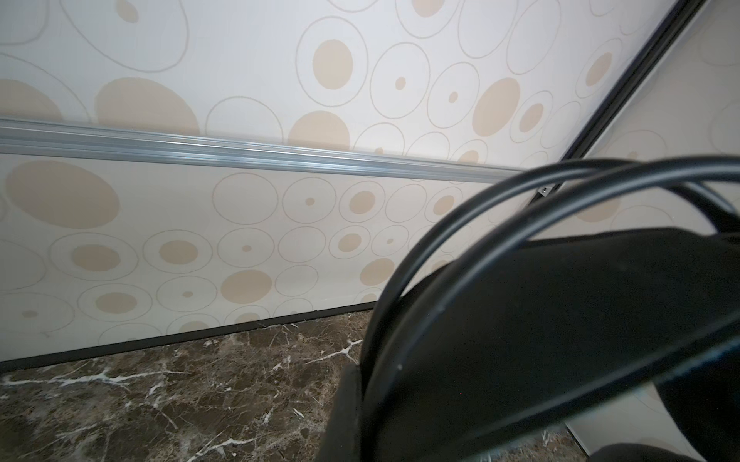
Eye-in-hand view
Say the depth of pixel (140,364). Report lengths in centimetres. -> 50.5 cm
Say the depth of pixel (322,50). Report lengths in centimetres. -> 34.9 cm
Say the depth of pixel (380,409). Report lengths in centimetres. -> 6.3 cm
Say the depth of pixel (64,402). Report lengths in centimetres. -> 43.8 cm
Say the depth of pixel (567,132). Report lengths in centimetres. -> 62.8 cm
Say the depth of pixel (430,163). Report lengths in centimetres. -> 51.2 cm
